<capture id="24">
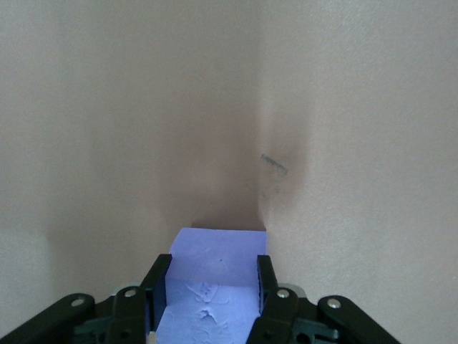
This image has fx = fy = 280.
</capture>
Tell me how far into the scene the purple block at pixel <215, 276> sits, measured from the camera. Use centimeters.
about 14.0 centimetres
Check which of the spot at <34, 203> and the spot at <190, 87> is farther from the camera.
the spot at <34, 203>
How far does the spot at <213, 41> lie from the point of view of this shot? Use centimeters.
about 17.1 centimetres
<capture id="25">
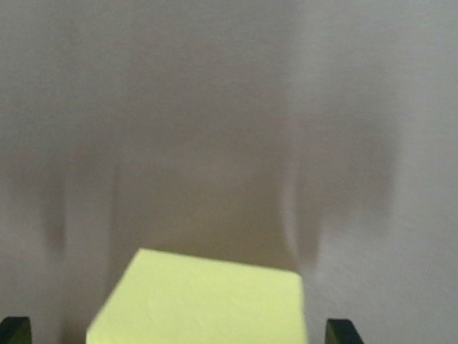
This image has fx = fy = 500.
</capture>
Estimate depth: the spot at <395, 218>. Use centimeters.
about 18.0 centimetres
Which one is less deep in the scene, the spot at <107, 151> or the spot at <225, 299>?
the spot at <225, 299>
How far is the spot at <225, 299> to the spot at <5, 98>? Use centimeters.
about 10.8 centimetres
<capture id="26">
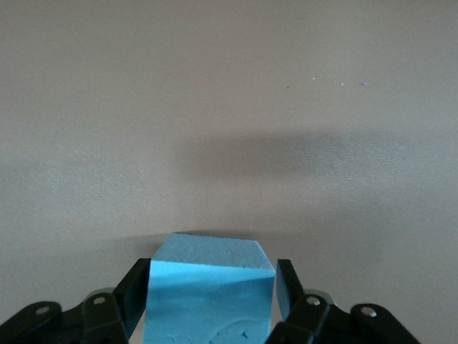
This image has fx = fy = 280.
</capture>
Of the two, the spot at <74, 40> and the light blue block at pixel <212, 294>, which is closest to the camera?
the light blue block at pixel <212, 294>
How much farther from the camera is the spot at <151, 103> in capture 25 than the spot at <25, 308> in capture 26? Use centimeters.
7.4 centimetres
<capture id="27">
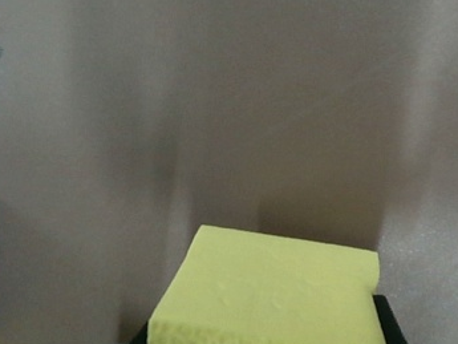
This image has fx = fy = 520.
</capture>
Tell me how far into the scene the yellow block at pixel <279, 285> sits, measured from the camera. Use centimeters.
about 14.5 centimetres
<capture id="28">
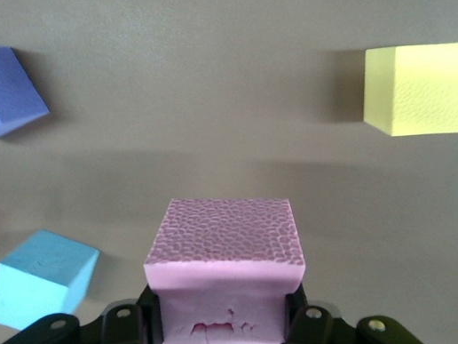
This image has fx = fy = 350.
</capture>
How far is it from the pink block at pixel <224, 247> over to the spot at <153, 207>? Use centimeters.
about 19.5 centimetres
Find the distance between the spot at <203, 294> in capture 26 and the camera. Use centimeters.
about 13.0 centimetres
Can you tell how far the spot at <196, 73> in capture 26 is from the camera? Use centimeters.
about 18.8 centimetres
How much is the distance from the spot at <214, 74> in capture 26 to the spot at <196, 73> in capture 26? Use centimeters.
about 1.2 centimetres
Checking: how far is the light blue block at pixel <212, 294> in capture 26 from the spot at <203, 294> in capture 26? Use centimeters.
about 0.4 centimetres
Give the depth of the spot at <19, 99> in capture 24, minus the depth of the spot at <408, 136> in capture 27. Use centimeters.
3.7 centimetres
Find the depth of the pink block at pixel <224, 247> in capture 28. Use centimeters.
about 14.9 centimetres
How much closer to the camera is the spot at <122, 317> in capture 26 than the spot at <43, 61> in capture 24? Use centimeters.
7.8 centimetres
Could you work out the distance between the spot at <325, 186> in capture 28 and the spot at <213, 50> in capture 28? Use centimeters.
about 15.5 centimetres
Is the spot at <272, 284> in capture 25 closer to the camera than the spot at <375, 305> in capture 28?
yes
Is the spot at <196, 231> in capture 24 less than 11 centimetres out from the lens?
no
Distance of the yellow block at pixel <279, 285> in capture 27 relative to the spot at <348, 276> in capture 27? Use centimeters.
about 2.2 centimetres
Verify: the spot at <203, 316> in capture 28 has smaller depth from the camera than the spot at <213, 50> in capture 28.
yes
